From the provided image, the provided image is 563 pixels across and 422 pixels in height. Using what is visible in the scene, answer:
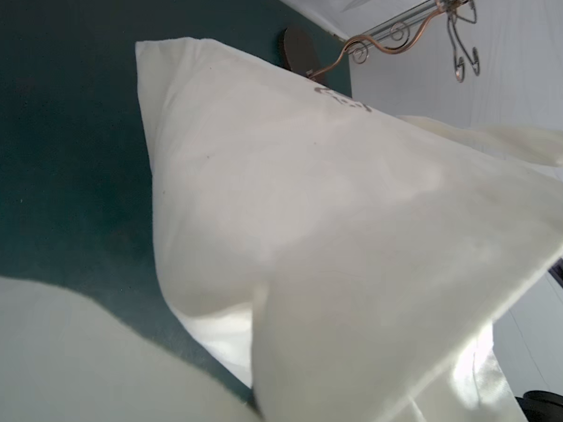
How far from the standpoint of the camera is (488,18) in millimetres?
666

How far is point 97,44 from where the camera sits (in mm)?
387

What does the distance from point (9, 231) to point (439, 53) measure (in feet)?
2.87

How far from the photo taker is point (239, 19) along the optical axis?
1.840ft

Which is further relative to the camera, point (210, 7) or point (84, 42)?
point (210, 7)

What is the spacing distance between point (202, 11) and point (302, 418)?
1.889 feet

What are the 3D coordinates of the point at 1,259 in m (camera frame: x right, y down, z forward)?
(-0.276, 0.043, 0.323)

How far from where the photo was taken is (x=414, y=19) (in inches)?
28.93

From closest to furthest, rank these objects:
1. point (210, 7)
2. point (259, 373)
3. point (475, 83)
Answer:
point (259, 373), point (210, 7), point (475, 83)

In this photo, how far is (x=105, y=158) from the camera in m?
0.39

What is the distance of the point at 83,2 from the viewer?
0.38 metres

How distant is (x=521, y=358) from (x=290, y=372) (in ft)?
2.49

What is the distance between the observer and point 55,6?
357 mm

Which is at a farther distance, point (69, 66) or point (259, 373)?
point (69, 66)

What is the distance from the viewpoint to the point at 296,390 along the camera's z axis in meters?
0.14

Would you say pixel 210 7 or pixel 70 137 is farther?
pixel 210 7

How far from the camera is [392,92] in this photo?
32.38 inches

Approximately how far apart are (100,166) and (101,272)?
11.8 centimetres

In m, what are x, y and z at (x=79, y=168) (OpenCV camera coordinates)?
(-0.236, -0.048, 0.372)

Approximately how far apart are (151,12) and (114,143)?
0.20m

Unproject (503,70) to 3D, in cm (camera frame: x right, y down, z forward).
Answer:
(48.6, -28.9, 65.4)

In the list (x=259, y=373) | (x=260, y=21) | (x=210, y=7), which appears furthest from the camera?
(x=260, y=21)

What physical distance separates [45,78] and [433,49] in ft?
2.62
